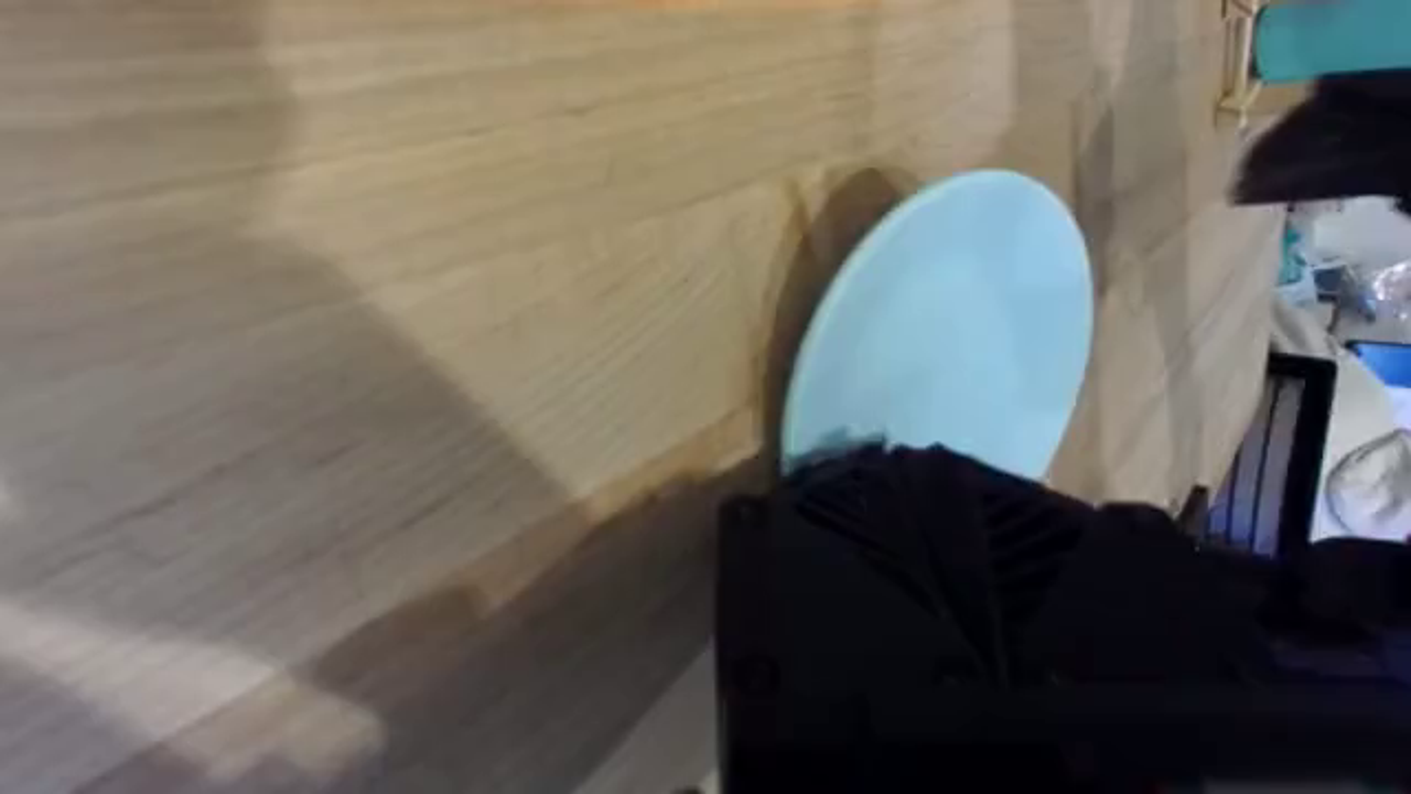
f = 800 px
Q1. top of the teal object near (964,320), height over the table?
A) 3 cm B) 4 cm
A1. B

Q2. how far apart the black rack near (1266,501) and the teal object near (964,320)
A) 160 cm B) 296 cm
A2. A

